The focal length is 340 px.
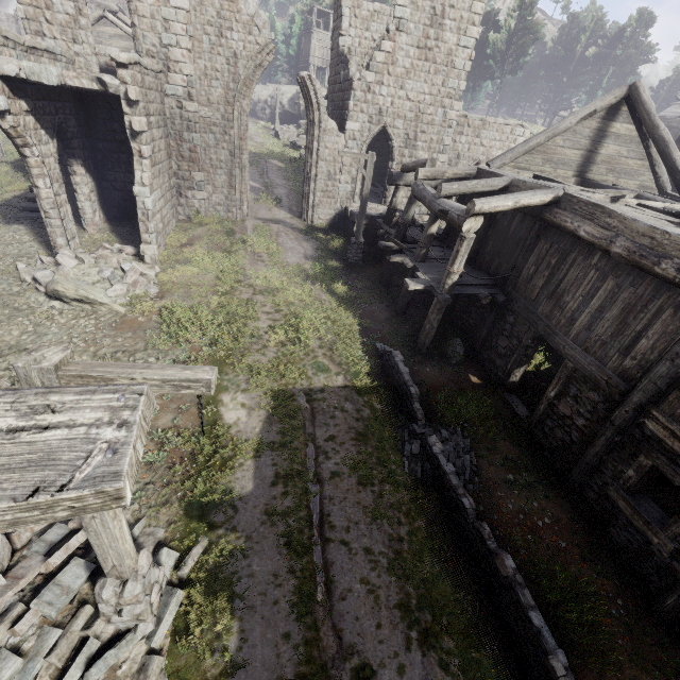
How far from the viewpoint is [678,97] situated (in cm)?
3806

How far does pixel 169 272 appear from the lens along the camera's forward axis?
1316 centimetres

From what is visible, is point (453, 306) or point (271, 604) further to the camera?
point (453, 306)

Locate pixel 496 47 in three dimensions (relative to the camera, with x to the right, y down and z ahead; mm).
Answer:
(19431, -36294, 42156)

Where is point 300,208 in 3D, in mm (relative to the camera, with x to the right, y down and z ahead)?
(-2485, -8183, 21203)

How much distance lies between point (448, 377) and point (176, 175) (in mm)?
15702

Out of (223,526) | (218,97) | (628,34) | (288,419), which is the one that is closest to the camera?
(223,526)

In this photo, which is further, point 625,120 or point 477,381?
point 625,120

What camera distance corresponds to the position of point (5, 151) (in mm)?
25531

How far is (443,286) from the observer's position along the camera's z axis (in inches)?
403

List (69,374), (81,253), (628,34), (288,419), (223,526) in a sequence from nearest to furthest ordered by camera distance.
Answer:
(69,374) < (223,526) < (288,419) < (81,253) < (628,34)

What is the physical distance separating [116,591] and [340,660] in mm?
3387

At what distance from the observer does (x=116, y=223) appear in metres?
16.4

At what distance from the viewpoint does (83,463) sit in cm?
101

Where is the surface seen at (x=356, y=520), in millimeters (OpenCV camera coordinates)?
(329, 3602, 6801)

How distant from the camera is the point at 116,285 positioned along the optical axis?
11492mm

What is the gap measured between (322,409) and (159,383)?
6.23m

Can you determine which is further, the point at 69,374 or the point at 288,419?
the point at 288,419

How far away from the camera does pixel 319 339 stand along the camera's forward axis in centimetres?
1131

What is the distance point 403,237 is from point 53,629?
13940 millimetres

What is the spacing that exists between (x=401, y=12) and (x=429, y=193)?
10.6 m

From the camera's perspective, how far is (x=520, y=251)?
33.7 feet

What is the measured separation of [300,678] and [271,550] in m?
1.77
